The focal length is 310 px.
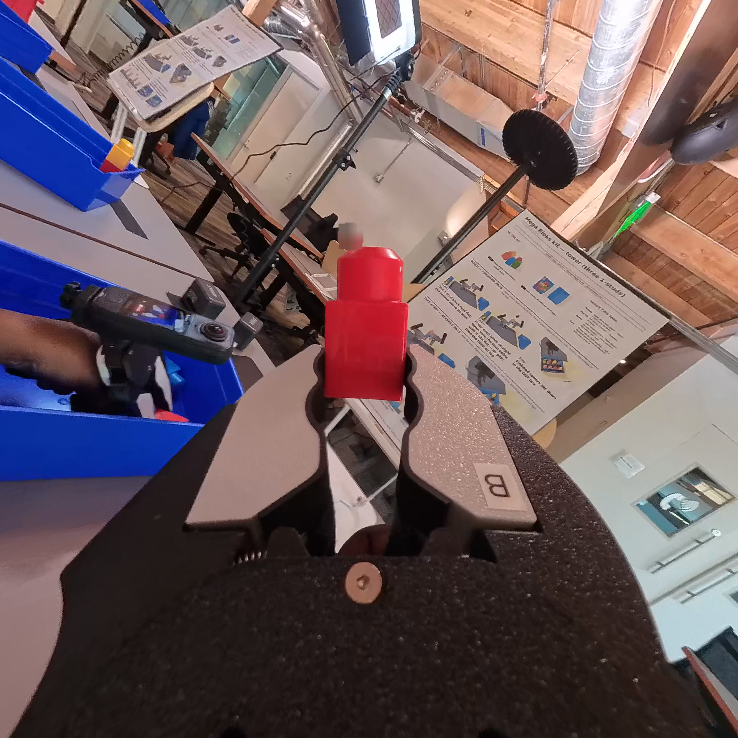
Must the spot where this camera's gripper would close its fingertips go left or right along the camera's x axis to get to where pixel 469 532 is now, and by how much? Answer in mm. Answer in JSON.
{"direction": "right", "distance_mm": 22}

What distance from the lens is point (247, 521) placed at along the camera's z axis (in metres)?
0.062

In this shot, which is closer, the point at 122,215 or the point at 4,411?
the point at 4,411

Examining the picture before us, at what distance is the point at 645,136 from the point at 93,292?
2421mm

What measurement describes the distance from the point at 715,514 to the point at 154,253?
537.6cm

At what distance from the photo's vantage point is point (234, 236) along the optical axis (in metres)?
4.201

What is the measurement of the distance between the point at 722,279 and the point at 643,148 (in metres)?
2.284

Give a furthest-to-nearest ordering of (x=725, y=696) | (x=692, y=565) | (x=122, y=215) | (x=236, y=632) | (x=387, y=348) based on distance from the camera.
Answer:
(x=692, y=565), (x=725, y=696), (x=122, y=215), (x=387, y=348), (x=236, y=632)

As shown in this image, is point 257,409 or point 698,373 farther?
point 698,373

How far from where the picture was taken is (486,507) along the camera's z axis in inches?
2.59

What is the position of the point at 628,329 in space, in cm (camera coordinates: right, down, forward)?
(38.8, -5.8, 46.4)

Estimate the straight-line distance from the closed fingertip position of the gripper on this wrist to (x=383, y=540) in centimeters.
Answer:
26.6

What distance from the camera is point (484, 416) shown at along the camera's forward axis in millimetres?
89

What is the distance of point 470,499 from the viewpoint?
67mm

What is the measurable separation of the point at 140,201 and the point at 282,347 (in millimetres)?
1803

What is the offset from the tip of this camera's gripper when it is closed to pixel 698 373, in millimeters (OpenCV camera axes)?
(3735, 59, 3363)

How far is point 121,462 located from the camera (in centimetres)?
30.5

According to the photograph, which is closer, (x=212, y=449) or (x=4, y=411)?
(x=212, y=449)

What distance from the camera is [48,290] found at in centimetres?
34.5

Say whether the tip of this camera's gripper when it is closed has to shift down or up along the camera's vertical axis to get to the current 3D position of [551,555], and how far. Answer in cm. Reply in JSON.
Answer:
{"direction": "down", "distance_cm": 4.4}

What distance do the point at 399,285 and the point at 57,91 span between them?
1638 millimetres

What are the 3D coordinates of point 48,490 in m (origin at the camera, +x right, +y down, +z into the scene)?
(-0.284, 0.107, 0.274)

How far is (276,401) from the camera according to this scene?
0.308 ft

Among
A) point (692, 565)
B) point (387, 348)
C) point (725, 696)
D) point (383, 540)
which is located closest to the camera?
point (387, 348)

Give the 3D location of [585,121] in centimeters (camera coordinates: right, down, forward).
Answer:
(144.4, -165.0, 206.5)

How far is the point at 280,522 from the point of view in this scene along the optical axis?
66 millimetres

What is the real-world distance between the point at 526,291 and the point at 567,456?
4.362 meters
